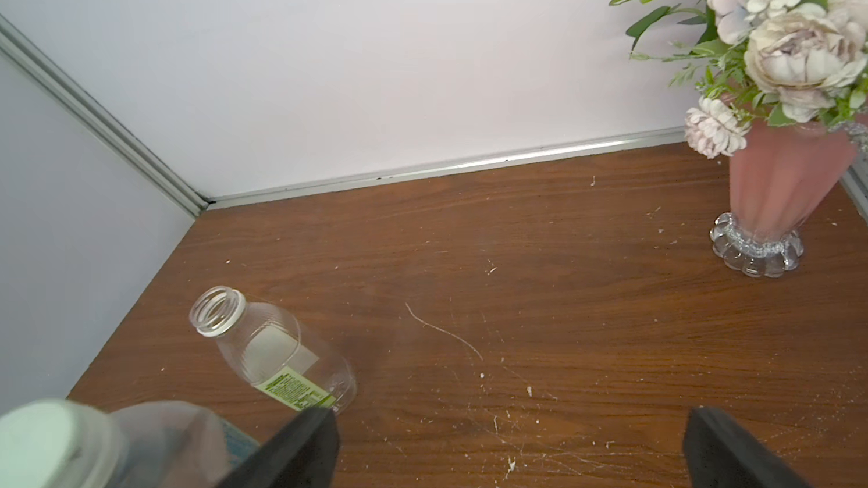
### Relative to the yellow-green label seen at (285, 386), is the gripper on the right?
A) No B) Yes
B

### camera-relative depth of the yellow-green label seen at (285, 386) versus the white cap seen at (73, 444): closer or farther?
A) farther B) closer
A

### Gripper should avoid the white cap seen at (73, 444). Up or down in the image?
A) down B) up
B

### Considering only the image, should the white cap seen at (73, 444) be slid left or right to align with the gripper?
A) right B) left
A

